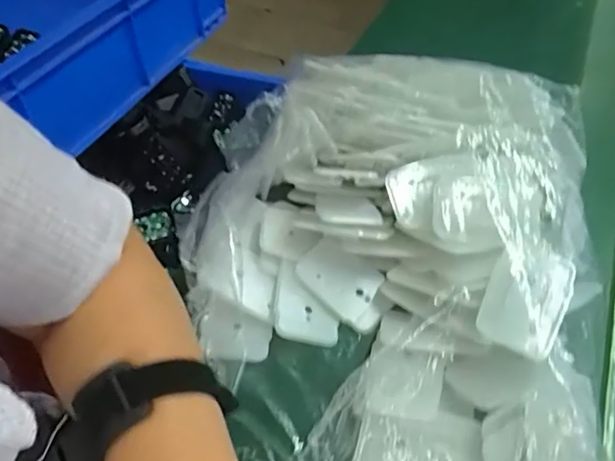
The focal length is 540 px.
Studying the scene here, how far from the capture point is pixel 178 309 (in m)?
0.315

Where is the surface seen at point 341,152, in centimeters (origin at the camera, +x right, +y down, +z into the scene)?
(2.6, -5.9, 40.5)

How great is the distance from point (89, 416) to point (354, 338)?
0.539ft

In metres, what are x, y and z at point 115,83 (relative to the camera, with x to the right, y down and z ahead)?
(-0.252, -0.194, 0.723)

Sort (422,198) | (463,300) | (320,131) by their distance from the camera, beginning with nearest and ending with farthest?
(463,300), (422,198), (320,131)

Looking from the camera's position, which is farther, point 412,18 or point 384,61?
point 412,18

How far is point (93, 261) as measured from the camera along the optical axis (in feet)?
0.904

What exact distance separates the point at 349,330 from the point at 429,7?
0.783 metres

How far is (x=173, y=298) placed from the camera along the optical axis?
0.319m

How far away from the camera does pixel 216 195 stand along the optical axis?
0.351 metres

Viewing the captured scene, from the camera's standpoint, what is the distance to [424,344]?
32.5 cm

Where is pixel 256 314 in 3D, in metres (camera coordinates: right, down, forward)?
(-0.033, 0.055, 0.358)

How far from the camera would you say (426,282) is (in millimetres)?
345

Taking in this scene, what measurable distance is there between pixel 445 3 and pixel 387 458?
2.764ft

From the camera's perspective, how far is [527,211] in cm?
32.5

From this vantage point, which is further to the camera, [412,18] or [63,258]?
[412,18]

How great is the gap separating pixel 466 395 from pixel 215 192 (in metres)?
0.196

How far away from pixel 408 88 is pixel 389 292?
163 millimetres

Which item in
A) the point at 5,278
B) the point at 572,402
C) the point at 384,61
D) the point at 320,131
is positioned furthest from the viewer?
the point at 384,61

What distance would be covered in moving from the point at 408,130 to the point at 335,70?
91mm

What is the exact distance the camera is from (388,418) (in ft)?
0.969

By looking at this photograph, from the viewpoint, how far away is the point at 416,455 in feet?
0.941

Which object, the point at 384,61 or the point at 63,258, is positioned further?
the point at 384,61
